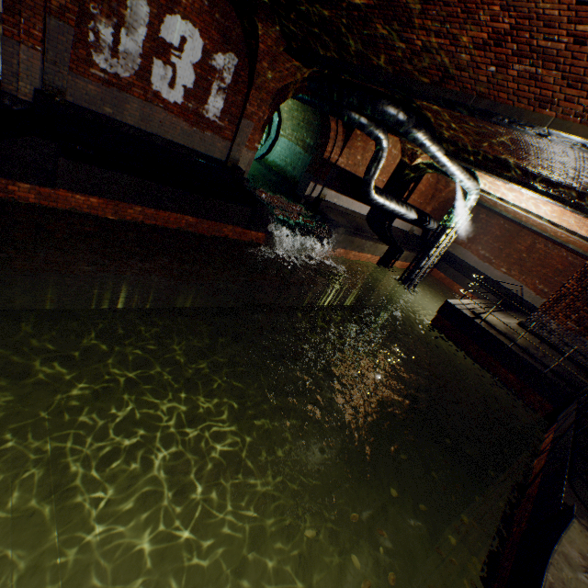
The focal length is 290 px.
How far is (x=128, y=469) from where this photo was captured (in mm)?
6926

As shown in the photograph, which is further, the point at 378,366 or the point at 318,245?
the point at 378,366

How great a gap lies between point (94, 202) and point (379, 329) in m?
15.0

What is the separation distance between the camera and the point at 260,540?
685 centimetres

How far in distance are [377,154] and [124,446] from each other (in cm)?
1223

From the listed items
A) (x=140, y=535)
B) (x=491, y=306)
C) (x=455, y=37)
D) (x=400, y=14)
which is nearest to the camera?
(x=455, y=37)

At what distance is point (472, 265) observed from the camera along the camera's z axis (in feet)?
73.6

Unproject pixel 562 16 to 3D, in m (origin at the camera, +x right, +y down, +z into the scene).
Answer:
(2.71, -2.80, 2.97)

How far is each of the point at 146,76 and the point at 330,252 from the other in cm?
898

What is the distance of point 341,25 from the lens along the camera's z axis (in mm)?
5684

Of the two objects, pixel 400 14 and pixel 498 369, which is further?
pixel 498 369

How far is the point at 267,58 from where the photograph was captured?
28.2 feet

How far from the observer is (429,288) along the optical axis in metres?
22.5

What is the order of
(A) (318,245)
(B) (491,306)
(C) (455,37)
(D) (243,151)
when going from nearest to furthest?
(C) (455,37) < (D) (243,151) < (A) (318,245) < (B) (491,306)

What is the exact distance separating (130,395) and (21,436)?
90.5 inches

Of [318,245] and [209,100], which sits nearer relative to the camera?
[209,100]

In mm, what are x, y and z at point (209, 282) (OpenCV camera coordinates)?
(-3110, -420, 10758)

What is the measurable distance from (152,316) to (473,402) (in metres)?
12.5

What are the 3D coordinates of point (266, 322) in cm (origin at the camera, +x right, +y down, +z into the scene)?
(-123, 131, 1329)

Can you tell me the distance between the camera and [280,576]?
6.34 m

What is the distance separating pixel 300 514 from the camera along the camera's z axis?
7730mm

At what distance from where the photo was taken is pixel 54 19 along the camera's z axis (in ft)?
20.8

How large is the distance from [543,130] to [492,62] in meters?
1.26
